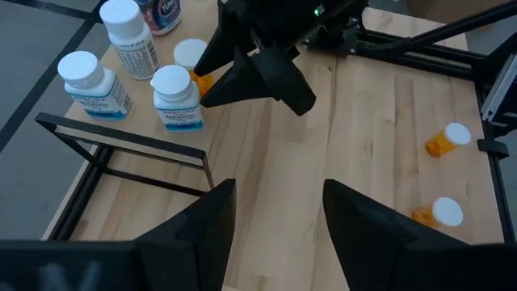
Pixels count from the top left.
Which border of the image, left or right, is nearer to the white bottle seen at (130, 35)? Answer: Left
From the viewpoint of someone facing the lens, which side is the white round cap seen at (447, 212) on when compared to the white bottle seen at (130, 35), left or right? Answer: Left
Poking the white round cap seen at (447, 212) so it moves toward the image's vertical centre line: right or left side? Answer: Right
